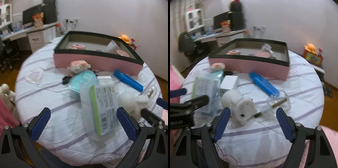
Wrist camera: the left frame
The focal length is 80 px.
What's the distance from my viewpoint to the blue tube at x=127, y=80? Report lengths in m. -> Maybe 0.200 m.
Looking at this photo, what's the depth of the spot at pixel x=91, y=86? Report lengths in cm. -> Depth: 10.5 cm.
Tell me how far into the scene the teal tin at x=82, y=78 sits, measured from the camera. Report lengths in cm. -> I'd estimate 16.2 cm.
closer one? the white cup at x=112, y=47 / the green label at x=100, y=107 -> The green label, it seems.
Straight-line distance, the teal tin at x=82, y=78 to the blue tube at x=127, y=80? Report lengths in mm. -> Straight line: 131 mm.
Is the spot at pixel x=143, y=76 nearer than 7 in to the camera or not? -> no
